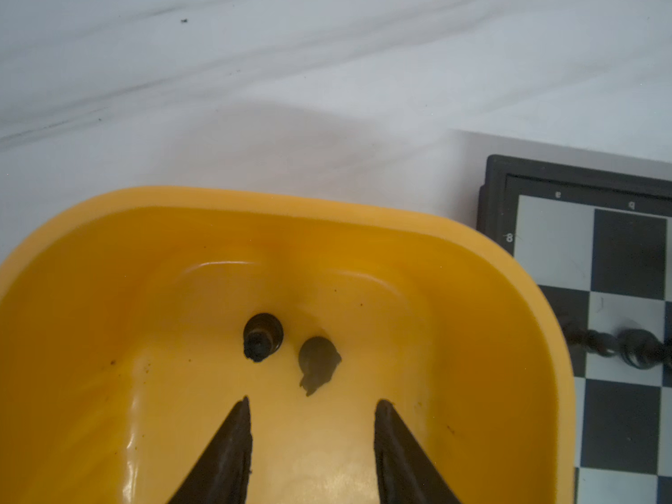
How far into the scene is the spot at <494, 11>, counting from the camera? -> About 16.5 cm
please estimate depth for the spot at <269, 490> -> About 13.6 cm
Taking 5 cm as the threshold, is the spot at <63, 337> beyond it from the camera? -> Yes
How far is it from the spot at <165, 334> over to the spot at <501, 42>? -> About 21.8 cm
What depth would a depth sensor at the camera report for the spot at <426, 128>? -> About 15.7 cm
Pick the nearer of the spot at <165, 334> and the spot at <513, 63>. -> The spot at <165, 334>
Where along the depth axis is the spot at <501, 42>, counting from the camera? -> About 16.5 cm
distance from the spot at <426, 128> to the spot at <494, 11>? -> About 7.2 cm
